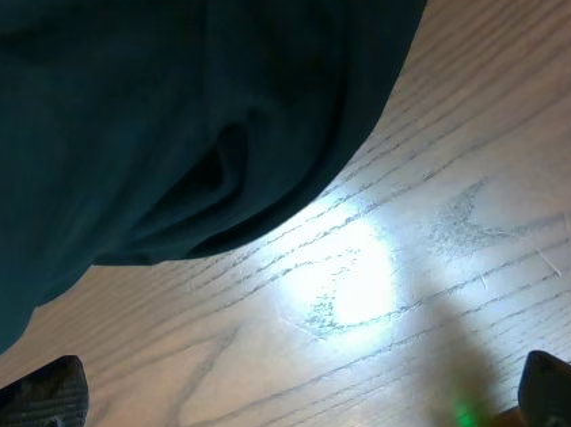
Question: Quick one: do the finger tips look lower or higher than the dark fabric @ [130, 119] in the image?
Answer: lower

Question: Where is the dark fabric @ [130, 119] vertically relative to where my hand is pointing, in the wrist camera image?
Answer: 3.3 cm up

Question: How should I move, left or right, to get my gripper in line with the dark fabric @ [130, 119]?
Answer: left

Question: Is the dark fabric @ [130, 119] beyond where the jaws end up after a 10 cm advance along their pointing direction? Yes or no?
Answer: yes

